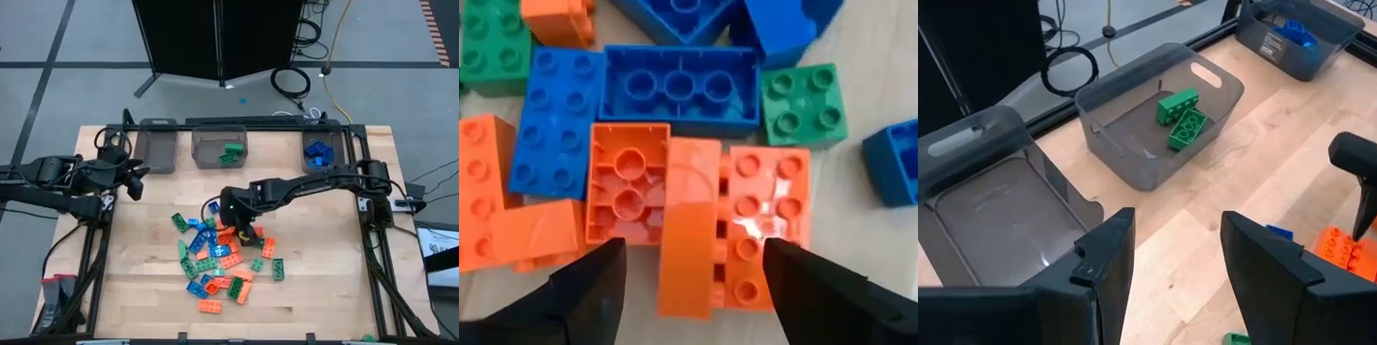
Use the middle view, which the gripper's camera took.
how long the orange block at (688, 226) in real life
Answer in cm. About 6.3cm.
Exceeds 3cm in width: the orange block at (688, 226)? Nope.
How far does the camera sit from the orange block at (688, 226) in cm? About 12.0cm.
